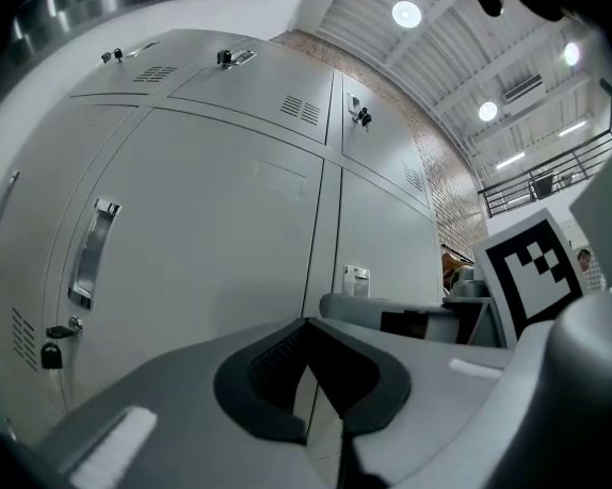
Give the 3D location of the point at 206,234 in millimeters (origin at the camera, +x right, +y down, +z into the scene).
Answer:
(-92, -9, 133)

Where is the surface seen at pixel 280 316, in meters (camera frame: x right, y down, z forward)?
(-0.024, 0.070, 0.145)

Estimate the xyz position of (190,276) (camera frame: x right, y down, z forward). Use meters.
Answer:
(-0.100, 0.028, 0.120)

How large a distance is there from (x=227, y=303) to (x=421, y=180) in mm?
478

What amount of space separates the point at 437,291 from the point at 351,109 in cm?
43.8

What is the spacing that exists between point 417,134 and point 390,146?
2187 millimetres

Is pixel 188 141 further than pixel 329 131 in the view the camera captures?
No

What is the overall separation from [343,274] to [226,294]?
12.8 cm

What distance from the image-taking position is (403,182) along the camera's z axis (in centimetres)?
29.9

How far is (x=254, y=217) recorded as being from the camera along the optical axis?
156 mm

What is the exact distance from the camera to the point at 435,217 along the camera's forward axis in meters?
0.329

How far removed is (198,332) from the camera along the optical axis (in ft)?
0.368

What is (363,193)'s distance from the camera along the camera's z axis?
23.3 centimetres

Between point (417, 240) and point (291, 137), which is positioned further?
point (417, 240)

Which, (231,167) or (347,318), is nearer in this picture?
(347,318)

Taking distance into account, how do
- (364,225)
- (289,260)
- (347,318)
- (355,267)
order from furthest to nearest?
(364,225), (355,267), (289,260), (347,318)

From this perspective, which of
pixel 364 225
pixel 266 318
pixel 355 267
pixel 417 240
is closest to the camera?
pixel 266 318

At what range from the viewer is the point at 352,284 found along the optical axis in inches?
7.36

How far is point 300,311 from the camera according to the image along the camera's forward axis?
6.07 inches

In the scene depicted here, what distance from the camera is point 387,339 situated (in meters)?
0.072

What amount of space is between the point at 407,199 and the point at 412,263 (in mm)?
131

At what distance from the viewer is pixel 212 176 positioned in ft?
0.480

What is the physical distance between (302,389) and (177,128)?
12.97 inches
